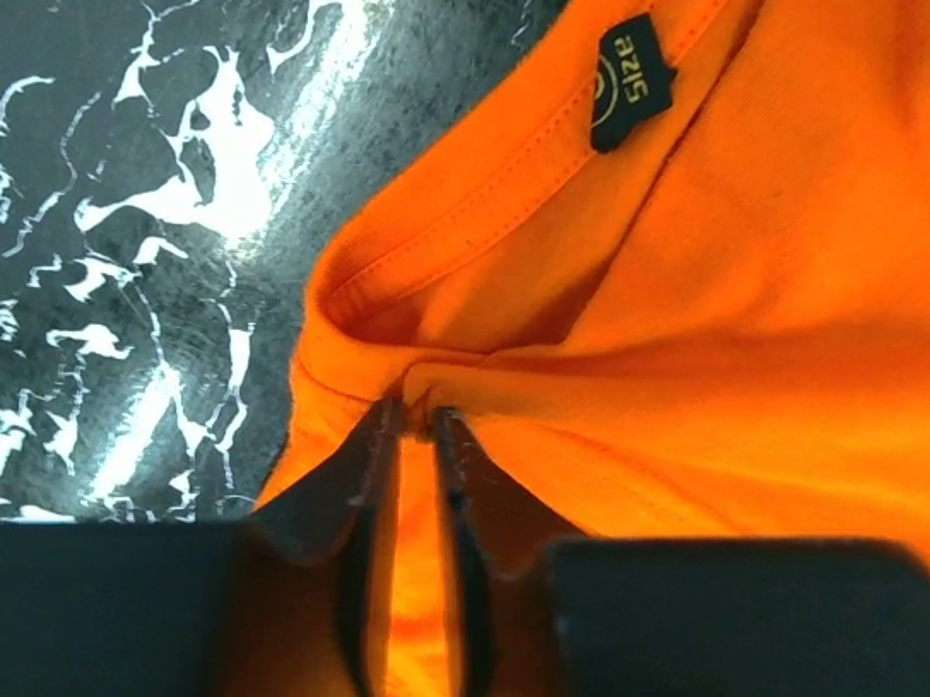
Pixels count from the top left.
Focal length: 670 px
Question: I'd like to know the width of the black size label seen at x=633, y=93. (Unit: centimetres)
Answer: 1.3cm

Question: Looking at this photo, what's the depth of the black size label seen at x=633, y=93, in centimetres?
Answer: 11.6cm

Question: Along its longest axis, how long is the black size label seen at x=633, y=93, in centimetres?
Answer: 1.9cm

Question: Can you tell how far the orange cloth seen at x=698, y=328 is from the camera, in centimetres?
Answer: 13.0cm

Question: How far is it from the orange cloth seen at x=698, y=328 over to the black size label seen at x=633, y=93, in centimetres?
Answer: 4.6cm

